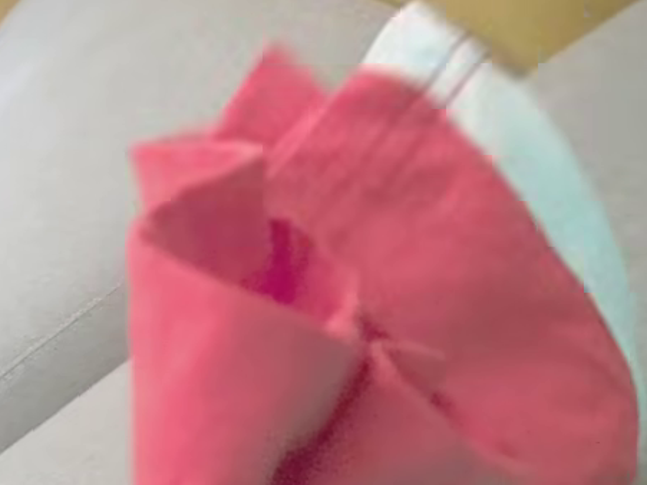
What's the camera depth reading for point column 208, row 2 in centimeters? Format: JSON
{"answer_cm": 92.5}
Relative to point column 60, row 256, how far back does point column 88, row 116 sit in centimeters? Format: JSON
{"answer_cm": 21.2}
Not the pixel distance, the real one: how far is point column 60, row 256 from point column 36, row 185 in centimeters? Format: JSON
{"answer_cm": 15.6}
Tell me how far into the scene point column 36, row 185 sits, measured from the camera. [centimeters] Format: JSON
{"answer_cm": 68.7}
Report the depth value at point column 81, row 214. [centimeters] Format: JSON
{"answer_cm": 58.8}
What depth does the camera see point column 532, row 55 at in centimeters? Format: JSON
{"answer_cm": 56.2}
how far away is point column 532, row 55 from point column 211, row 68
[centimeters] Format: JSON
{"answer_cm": 29.0}
